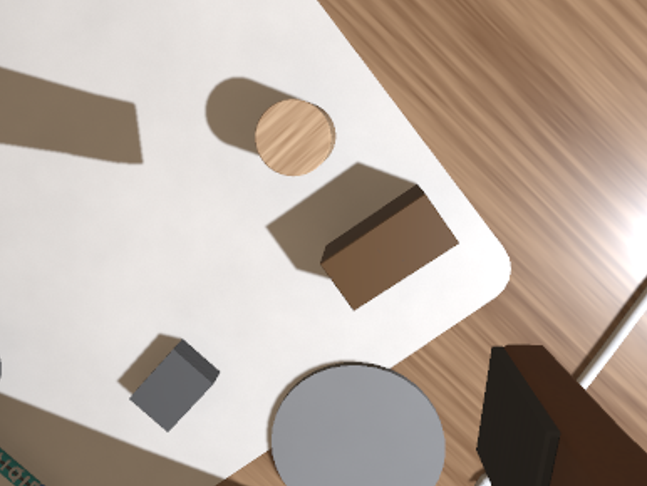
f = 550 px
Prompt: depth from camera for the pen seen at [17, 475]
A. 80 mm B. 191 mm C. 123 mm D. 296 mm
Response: D. 296 mm

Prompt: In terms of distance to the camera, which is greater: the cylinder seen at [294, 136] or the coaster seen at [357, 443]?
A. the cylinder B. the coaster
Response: B. the coaster

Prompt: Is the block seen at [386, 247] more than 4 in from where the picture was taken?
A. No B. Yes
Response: B. Yes

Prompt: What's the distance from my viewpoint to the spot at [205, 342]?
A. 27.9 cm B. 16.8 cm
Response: A. 27.9 cm

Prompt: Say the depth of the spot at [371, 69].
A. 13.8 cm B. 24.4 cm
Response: B. 24.4 cm

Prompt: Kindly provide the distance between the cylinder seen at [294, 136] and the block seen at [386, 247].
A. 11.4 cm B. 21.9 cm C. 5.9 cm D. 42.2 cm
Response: C. 5.9 cm

